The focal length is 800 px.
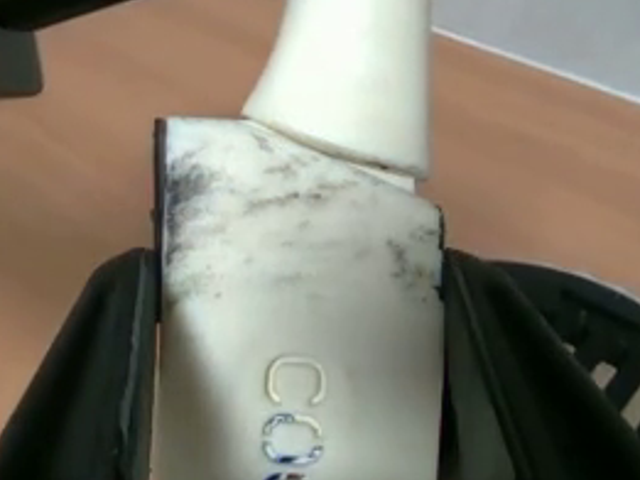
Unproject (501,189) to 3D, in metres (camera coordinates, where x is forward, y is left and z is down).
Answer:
(0.656, -0.141, -0.038)

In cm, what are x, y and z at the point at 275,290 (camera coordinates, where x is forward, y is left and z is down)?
(13.4, 0.8, 0.9)

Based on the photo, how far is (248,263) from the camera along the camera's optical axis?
13.9cm

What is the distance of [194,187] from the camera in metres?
0.146

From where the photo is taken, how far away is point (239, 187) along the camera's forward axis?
14.4 cm

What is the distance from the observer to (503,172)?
67.2 cm

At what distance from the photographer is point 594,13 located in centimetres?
71.6

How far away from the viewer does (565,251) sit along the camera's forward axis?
60.3 centimetres

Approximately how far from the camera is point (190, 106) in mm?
782

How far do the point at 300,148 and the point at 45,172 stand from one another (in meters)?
0.622

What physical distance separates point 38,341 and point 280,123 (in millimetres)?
458

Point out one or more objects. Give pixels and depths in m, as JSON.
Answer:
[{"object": "broad white blade", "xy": [305, 344], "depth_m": 0.129}]

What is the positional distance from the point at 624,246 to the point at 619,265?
0.082 ft

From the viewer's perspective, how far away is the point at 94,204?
0.673 meters

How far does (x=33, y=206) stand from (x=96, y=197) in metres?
0.056
